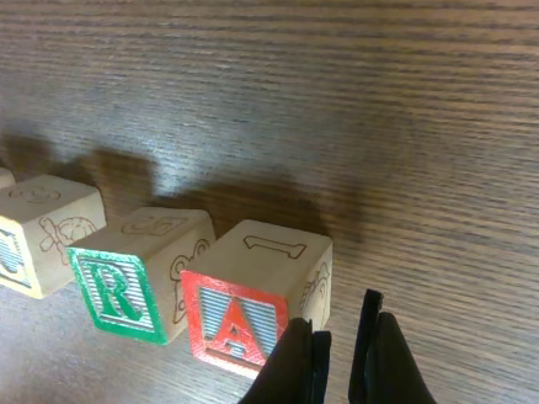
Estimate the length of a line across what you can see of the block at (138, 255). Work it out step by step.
Physical size ≈ 4.0 cm
Edge pixels: (113, 331), (154, 207)
Apparent size = √((154 - 113)² + (331 - 207)²) = 131 px
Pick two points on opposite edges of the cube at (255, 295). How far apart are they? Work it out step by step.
Physical size ≈ 4.2 cm
Edge pixels: (250, 376), (260, 222)
Apparent size = √((260 - 250)² + (376 - 222)²) = 154 px
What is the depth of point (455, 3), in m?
0.083
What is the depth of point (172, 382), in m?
0.175
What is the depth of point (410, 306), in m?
0.114
